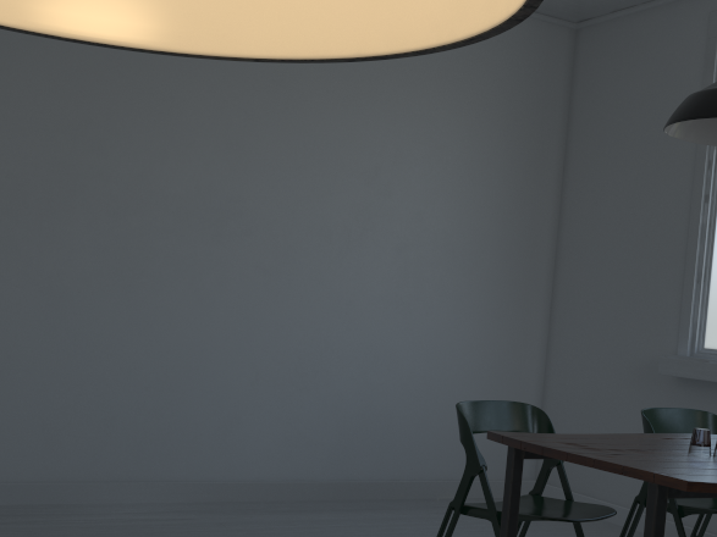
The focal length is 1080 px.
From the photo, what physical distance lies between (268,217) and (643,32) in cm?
297

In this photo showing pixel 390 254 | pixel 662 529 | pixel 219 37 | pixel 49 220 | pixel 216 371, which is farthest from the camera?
pixel 390 254

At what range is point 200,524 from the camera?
6348 mm

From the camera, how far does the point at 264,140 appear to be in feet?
23.7

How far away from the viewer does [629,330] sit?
7.50 meters

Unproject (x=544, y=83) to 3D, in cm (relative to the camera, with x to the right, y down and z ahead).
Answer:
(141, -140, 827)

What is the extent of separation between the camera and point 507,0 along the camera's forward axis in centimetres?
81

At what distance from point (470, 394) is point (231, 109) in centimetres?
271

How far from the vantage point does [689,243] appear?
7060mm

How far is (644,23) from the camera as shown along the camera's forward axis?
25.3 ft

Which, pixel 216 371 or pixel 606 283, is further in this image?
pixel 606 283

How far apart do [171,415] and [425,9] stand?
6.26 metres

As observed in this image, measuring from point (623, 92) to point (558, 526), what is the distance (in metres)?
3.14

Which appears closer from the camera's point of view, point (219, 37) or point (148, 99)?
point (219, 37)

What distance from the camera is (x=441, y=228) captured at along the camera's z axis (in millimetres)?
7867

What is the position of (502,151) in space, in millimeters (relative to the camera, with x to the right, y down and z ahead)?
(1077, -867, 8102)

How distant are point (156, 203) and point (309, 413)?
5.73 ft

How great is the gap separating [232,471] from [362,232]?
1860 millimetres

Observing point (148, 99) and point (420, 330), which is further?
point (420, 330)

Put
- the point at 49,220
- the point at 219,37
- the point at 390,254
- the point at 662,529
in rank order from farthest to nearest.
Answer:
the point at 390,254, the point at 49,220, the point at 662,529, the point at 219,37

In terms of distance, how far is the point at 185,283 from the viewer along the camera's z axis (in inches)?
275

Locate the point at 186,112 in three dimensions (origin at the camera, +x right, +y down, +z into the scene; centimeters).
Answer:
(-108, -98, 699)

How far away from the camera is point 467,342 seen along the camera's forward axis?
798 cm
